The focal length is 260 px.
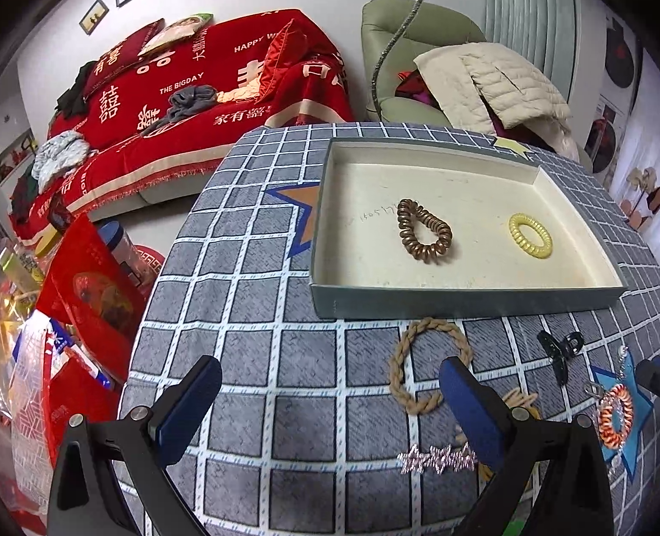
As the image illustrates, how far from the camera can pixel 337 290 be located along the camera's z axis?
0.139 meters

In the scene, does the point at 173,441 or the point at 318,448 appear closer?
the point at 173,441

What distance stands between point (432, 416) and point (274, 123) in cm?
90.5

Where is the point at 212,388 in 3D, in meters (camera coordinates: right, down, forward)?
(-0.048, 0.048, 0.090)

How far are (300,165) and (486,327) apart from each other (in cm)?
26.5

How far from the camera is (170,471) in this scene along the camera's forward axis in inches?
3.83

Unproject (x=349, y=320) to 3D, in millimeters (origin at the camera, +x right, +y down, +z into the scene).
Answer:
(12, 33, 164)

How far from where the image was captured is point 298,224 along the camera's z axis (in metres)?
0.227

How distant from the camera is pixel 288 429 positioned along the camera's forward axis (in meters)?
0.120

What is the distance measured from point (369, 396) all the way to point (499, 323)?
4.14 inches

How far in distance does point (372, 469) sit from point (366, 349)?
7.1cm

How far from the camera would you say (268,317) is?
0.547 ft

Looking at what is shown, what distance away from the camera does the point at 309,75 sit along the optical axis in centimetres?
68.6

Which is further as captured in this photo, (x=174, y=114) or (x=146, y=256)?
(x=174, y=114)

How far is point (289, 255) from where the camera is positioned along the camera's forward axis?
203 mm

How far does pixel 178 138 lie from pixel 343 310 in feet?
3.614

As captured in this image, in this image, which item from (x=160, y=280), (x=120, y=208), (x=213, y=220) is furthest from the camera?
(x=120, y=208)

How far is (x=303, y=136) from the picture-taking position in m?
0.371

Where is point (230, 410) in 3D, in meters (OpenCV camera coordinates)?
(-0.058, 0.081, 0.127)

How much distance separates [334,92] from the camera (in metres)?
0.733

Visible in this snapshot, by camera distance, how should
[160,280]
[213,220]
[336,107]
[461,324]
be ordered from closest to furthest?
[461,324], [160,280], [213,220], [336,107]

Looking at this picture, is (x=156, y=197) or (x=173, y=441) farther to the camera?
(x=156, y=197)

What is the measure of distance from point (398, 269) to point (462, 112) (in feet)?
2.137
